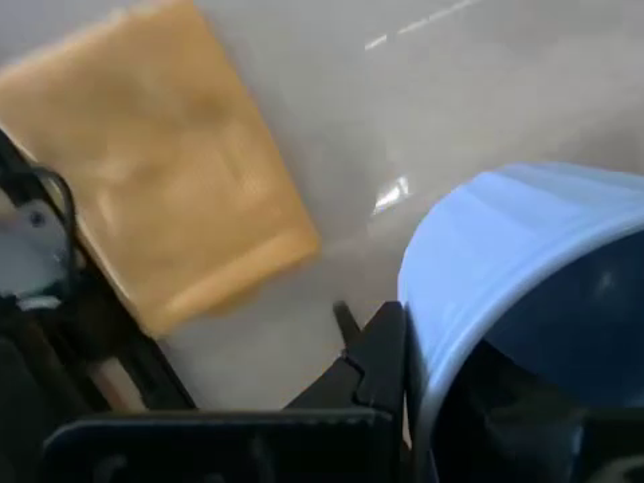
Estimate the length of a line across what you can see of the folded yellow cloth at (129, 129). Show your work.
Physical size ≈ 20.5 cm
Opposite edges: (75, 34), (229, 304)
Size in the image = √((229 - 75)² + (304 - 34)²) = 311 px
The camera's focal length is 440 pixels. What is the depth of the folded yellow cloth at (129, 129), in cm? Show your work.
Depth = focal length × physical size / size in the image = 440 × 20.5 / 311 = 29.0 cm
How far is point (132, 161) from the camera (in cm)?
29.7
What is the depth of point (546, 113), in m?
0.393
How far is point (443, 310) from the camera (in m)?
0.081
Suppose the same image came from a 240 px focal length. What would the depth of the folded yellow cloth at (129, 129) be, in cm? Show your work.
Depth = focal length × physical size / size in the image = 240 × 20.5 / 311 = 15.8 cm
